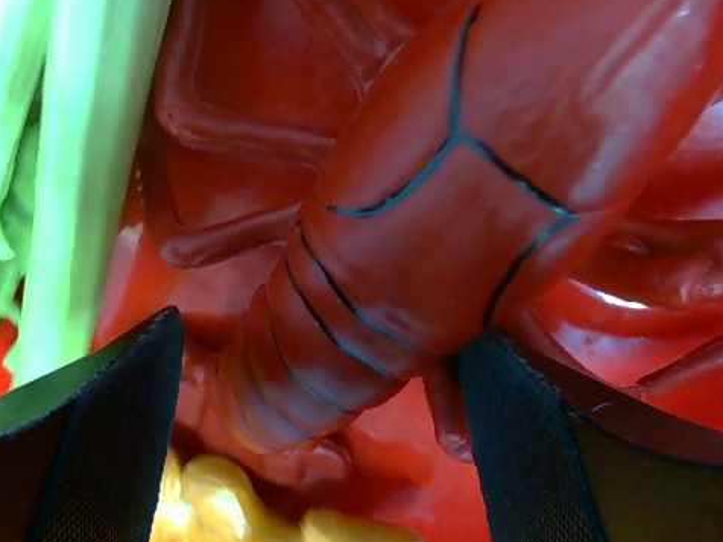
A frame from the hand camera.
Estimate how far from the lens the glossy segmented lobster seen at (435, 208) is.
approx. 10.2 centimetres
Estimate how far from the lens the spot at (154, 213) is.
approx. 15.6 centimetres
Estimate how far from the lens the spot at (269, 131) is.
approx. 13.5 centimetres
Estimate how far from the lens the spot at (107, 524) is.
approx. 9.2 centimetres
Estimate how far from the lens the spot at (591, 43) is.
approx. 8.4 centimetres
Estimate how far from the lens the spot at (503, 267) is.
approx. 10.5 centimetres
